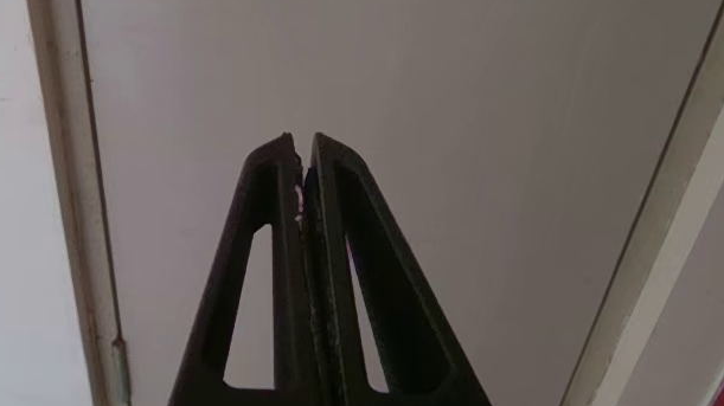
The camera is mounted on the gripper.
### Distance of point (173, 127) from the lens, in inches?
27.4

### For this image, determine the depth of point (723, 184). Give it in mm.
704

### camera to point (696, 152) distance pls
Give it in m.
0.723

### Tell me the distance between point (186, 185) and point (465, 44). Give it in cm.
28.8

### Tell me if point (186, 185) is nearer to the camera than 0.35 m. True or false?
false

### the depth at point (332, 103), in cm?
68.7

